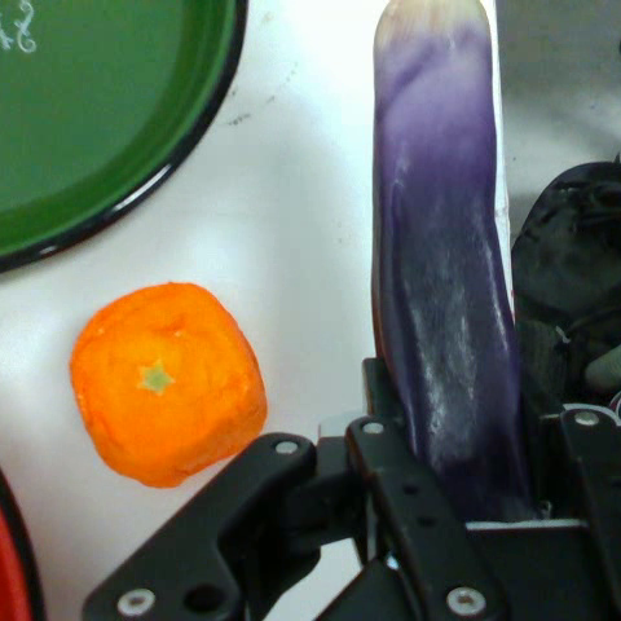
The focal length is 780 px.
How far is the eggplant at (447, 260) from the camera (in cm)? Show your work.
Physical size ~ 2.9 cm
Edge pixels: (372, 267), (501, 255)
Size in pixels = sqrt((501 - 372)**2 + (267 - 255)**2) = 130 px
Depth = focal length * physical size / size in pixels = 780 * 2.9 / 130 = 17.4 cm
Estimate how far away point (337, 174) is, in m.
0.30
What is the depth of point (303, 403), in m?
0.28
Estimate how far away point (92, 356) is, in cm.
22.6
